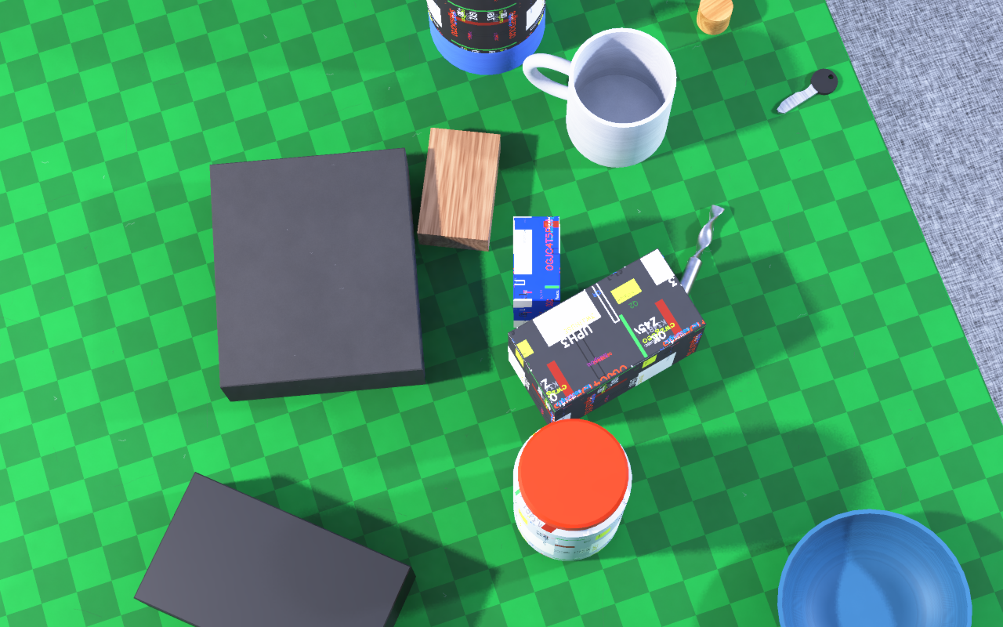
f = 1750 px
Depth to the cylinder at 714,16, please. Use centimetres. -> 131
Estimate how far the key at 816,87 lies from the block at 459,189 in the physical scene. Use centimetres. -> 28
How far away does the point at 519,5 sit from the point where this was shot? Use centimetres. -> 122
Camera distance of the point at 382,375? Use centimetres. -> 122
